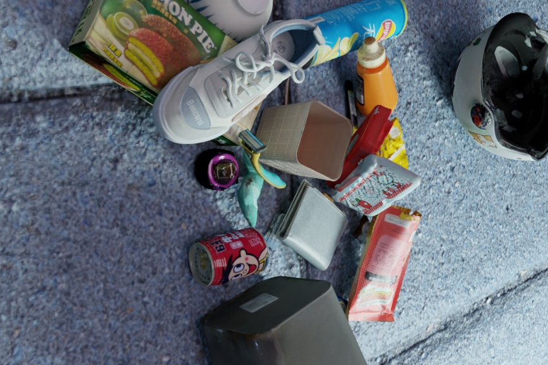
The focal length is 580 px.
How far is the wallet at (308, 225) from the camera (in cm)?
90.4
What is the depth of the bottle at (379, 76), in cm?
89.9
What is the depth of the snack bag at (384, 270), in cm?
97.6
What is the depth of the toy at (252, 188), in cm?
80.1
